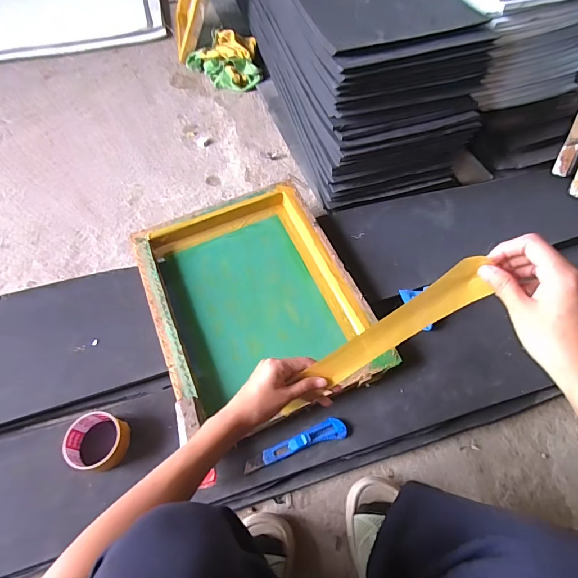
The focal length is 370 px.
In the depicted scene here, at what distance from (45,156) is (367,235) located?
0.944 metres

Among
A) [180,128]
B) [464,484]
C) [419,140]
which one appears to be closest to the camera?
[464,484]

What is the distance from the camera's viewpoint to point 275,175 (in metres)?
0.994

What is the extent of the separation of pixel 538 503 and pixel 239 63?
1.349 meters

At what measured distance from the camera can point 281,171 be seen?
1.002 meters

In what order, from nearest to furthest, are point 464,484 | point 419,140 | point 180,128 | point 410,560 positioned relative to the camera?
1. point 410,560
2. point 464,484
3. point 419,140
4. point 180,128

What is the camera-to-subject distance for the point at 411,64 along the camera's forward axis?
636 millimetres

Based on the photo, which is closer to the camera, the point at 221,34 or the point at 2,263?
the point at 2,263

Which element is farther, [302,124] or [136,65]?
[136,65]

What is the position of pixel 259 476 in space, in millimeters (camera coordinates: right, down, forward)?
(-45, 289, 576)

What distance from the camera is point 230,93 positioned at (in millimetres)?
1202

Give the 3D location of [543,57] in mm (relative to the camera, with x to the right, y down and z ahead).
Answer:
(578, -524, 847)

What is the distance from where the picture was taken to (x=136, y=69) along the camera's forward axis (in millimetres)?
1310

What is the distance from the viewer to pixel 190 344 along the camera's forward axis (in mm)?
661

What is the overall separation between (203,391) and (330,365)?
0.282 m

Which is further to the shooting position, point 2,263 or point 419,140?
point 2,263

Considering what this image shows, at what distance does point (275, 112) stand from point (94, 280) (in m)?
0.711

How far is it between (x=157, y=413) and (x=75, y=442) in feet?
0.424

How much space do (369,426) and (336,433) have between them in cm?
5.7

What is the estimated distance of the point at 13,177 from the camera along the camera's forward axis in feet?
3.386

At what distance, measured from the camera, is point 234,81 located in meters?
1.199

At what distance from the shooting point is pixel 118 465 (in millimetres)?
597

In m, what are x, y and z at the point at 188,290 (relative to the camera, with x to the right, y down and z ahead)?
(-0.193, 0.004, 0.720)
